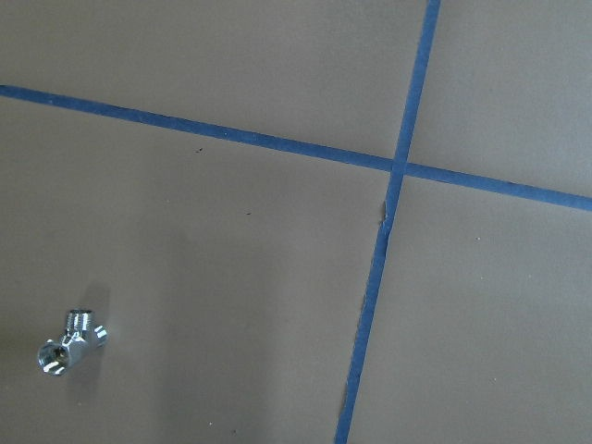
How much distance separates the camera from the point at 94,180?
0.349 meters

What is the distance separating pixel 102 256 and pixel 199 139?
0.125m

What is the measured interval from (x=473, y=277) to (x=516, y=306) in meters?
0.041

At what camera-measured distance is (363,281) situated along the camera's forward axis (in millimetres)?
343

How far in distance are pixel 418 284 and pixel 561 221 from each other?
12.2 centimetres

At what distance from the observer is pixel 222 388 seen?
1.146ft

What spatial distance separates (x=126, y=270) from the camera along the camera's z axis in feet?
1.149

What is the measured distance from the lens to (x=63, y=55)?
348 millimetres

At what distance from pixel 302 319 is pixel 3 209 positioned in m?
0.263

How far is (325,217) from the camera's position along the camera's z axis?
13.49 inches

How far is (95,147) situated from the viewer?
34.9cm

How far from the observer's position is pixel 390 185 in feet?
1.115

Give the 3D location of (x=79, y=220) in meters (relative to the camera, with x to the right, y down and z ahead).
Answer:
(-0.179, 0.000, 0.351)

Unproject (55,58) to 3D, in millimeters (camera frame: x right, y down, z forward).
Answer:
(-197, -132, 349)

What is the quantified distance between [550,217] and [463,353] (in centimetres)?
12.7

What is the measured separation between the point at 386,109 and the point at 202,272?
19.7 centimetres

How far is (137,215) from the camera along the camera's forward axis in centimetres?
34.9

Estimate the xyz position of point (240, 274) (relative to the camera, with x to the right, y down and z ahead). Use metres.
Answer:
(-0.046, 0.044, 0.346)
